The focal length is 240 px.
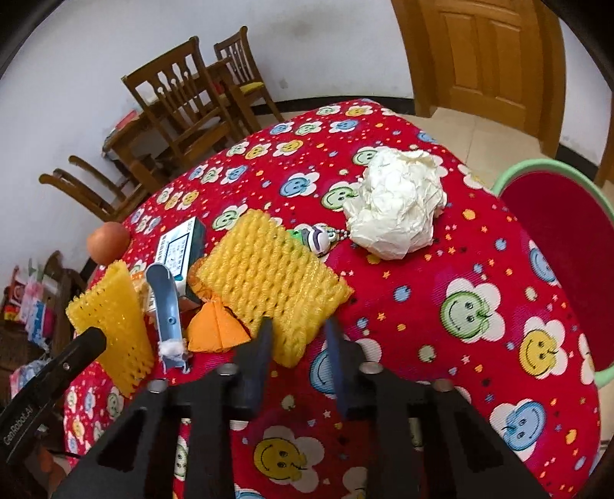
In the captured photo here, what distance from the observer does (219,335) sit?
5.24 inches

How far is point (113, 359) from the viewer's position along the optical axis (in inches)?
4.68

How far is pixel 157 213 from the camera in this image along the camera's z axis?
31.0 centimetres

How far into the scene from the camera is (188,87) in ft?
2.605

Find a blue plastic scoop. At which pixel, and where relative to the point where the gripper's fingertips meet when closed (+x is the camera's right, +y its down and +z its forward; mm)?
[165, 303], offset (-95, -8, 14)

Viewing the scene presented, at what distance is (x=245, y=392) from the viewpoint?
7.1 cm

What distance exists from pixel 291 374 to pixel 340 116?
0.305 metres

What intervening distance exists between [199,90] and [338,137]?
109.2 centimetres

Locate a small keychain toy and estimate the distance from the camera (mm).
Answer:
(317,240), 145 mm

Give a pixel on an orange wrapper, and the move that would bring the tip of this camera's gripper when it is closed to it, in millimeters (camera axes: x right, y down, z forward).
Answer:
[215, 330], offset (-54, 5, 5)

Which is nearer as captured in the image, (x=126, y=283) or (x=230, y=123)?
(x=126, y=283)

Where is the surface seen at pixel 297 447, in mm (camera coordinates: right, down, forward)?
(-2, 92, 92)

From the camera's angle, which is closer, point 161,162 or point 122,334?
point 122,334

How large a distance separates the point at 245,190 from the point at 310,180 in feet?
0.243

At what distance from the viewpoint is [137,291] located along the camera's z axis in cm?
18.7

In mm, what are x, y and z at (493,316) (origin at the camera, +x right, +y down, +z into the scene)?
(100, 28, 91)

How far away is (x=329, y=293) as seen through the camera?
0.120 metres

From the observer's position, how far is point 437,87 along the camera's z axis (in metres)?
1.070

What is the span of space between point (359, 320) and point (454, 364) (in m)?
0.056

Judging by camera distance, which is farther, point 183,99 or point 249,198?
point 183,99
